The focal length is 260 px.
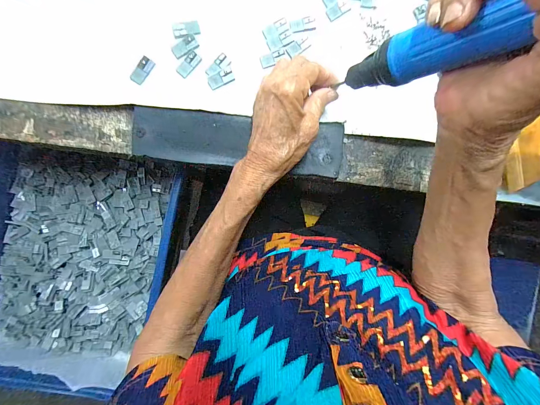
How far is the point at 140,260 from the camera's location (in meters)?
0.42

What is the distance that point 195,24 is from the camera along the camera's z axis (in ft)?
0.89

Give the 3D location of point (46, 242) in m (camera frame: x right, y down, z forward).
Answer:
(-0.353, 0.062, 0.408)

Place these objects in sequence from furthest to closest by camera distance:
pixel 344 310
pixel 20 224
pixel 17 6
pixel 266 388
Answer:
pixel 20 224 > pixel 17 6 > pixel 344 310 > pixel 266 388

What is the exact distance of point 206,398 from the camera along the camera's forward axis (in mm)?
170

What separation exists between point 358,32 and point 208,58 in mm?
164

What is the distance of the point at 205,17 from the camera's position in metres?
0.27

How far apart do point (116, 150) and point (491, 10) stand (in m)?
0.30

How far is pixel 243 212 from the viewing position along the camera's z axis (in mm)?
234

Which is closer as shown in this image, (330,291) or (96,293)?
(330,291)

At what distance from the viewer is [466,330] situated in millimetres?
217

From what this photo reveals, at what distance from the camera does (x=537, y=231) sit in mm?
852

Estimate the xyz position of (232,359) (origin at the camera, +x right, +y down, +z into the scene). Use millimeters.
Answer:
(-29, 122, 201)

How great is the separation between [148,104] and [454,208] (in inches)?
11.47

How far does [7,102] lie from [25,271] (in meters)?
0.30

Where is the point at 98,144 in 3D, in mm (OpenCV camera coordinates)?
(-176, -59, 266)

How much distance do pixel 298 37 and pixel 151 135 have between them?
0.607 feet

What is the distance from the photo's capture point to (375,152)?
287 mm

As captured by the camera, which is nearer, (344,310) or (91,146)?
(344,310)

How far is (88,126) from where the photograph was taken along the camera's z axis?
0.27m

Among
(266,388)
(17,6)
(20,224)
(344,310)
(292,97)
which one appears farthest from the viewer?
(20,224)

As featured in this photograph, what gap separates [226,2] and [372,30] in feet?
0.52

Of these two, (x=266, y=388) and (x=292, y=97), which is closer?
(x=266, y=388)
